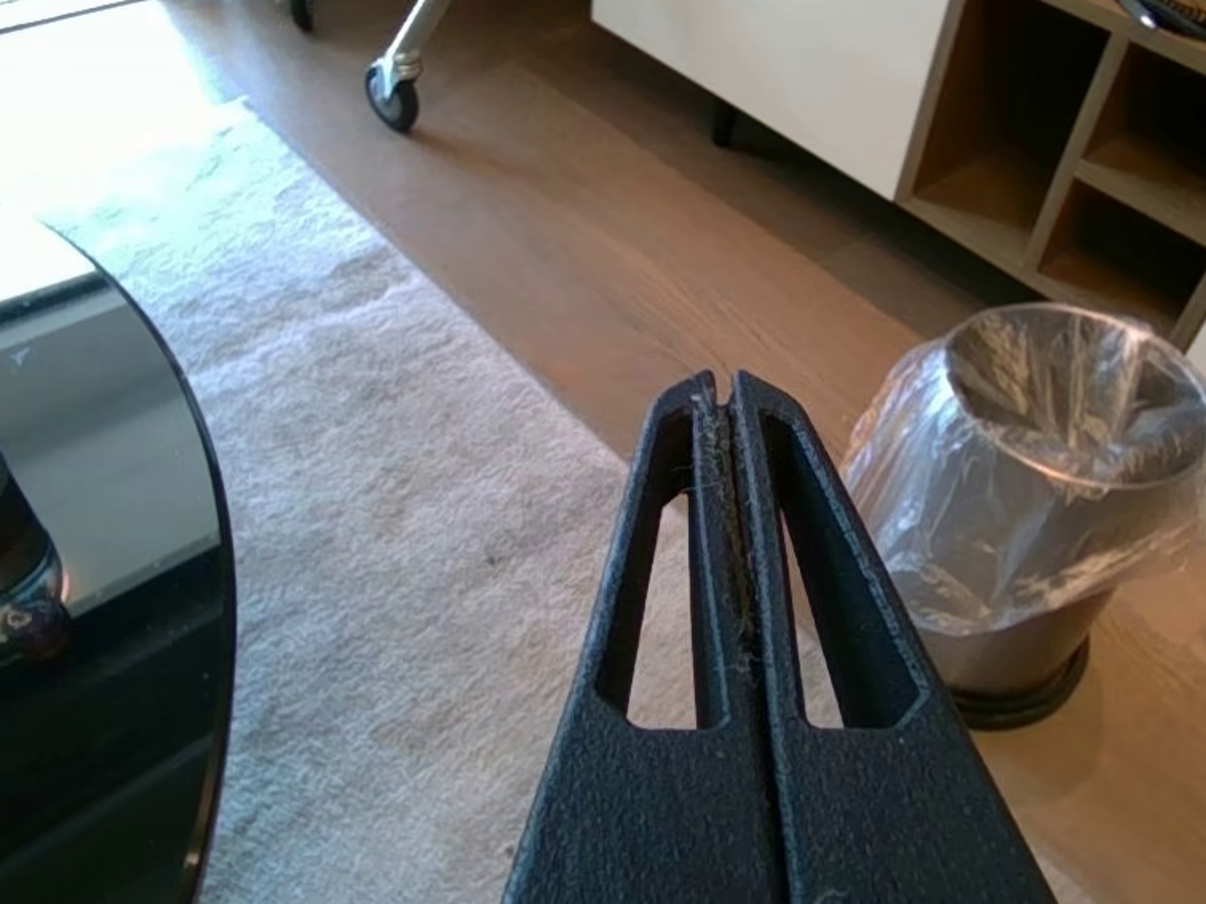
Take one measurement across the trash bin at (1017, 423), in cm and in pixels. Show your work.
Physical size: about 21.8 cm
Endpoints: (962, 325), (1111, 592)
Apparent size = sqrt((1111 - 962)^2 + (592 - 325)^2) = 306 px
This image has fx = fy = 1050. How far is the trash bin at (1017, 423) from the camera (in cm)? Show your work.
Depth = focal length * physical size / apparent size = 1050 * 21.8 / 306 = 74.8 cm
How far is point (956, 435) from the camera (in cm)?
71.6
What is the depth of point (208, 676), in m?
0.407
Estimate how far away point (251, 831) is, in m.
0.807
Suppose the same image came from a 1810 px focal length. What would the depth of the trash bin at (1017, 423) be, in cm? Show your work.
Depth = focal length * physical size / apparent size = 1810 * 21.8 / 306 = 128.9 cm
